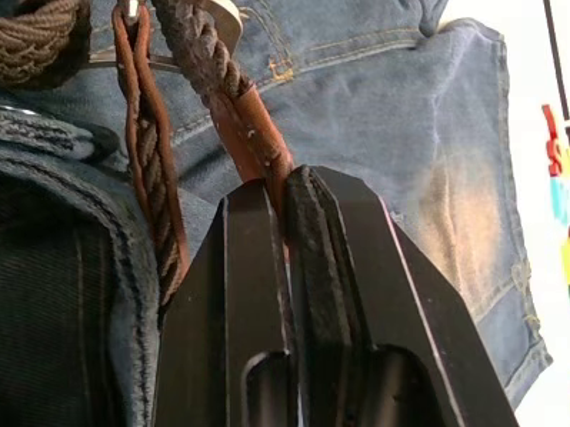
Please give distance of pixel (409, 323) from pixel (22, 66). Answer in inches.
3.7 inches.
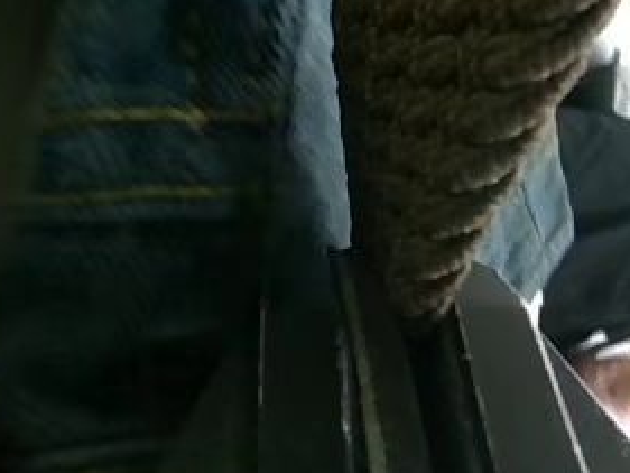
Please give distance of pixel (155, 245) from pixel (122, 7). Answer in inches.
0.9 inches.
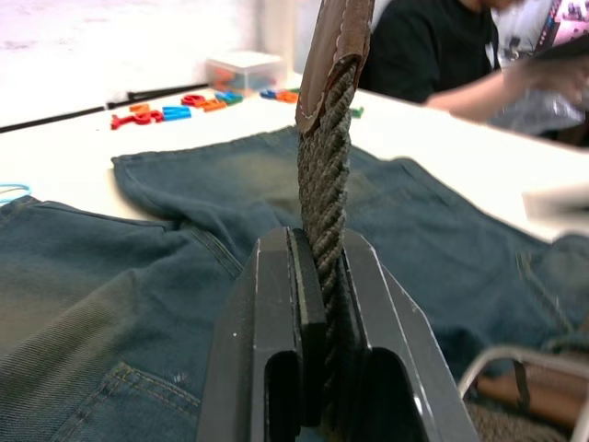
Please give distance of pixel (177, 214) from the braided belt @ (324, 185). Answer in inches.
10.8 inches.
